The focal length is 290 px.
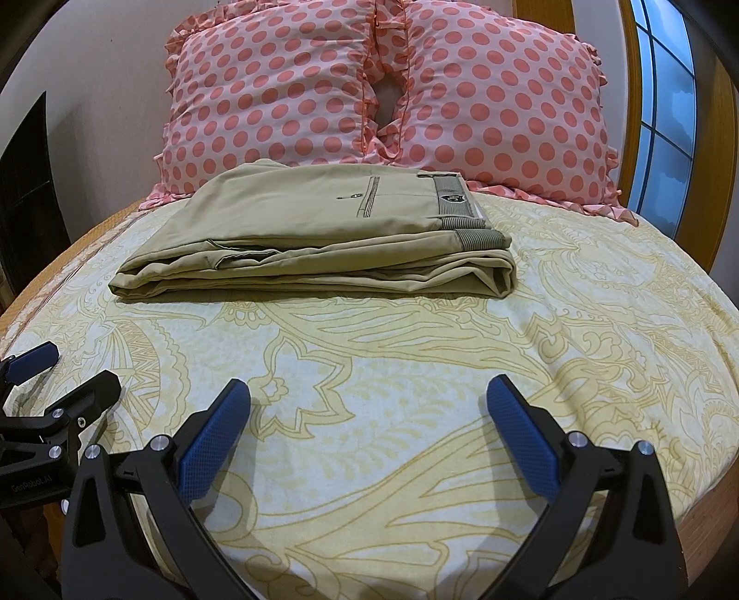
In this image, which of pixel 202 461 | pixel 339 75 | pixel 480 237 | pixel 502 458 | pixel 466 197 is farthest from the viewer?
pixel 339 75

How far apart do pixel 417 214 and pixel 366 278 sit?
8.0 cm

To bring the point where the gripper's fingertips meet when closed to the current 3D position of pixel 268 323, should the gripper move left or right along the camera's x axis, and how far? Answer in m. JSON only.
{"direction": "left", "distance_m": 0.058}

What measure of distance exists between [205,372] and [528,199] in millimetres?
436

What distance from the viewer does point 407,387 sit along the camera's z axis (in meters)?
0.12

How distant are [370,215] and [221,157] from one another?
1.169ft

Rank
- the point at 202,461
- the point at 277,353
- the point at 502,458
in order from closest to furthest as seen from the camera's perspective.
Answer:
1. the point at 202,461
2. the point at 502,458
3. the point at 277,353

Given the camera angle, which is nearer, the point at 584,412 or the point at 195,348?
the point at 584,412

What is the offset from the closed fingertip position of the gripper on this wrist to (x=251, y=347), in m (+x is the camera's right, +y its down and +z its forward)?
(-0.062, -0.012, 0.009)

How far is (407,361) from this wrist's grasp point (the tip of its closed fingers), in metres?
0.02

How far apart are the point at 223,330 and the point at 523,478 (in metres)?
0.16

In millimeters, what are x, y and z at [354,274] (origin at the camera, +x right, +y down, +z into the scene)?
(-9, -16, 173)

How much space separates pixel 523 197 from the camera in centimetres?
35.8

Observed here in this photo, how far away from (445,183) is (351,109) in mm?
233

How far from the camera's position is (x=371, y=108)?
1.393 feet

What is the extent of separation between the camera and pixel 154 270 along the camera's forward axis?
164mm

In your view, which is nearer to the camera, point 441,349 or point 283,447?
point 283,447

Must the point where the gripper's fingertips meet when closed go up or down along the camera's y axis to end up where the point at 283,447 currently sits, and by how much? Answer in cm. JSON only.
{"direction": "down", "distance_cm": 1.9}

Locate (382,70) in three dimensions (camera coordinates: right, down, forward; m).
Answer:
(0.024, -0.427, 0.400)

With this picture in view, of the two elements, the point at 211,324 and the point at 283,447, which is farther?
the point at 211,324

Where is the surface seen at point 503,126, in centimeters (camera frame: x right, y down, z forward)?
(19.6, -25.5, 32.5)

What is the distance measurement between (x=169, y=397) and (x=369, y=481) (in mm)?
102

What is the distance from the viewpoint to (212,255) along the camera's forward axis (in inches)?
6.26

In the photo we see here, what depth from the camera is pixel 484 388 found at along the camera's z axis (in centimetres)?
11.5

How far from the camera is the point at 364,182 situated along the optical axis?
30.1 centimetres

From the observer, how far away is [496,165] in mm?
360

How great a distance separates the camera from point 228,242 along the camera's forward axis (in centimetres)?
16.9
